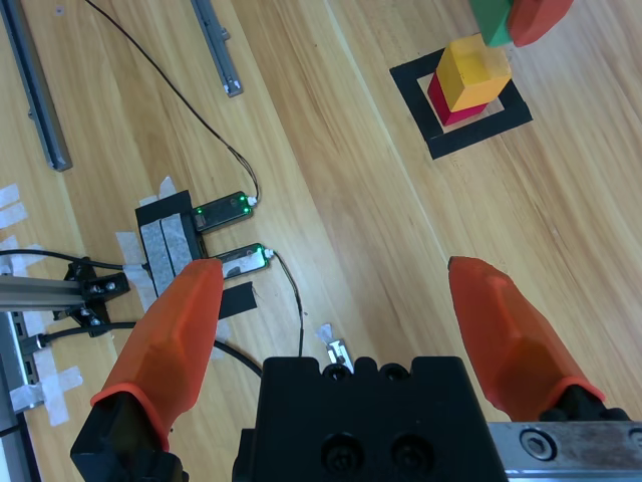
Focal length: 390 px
Question: Taking the metal strip @ (x=36, y=89) as the fixed target, in which direction, right or left, must the yellow cube @ (x=473, y=70) travel within the frame?
Answer: left

Question: Using the square @ (x=516, y=114) as the anchor, say whether the metal strip @ (x=36, y=89) is right or left of it in the image.
Answer: left

Question: Is the yellow cube @ (x=473, y=70) narrow enough to grasp if the fingers open to 0.13 meters?
Answer: yes

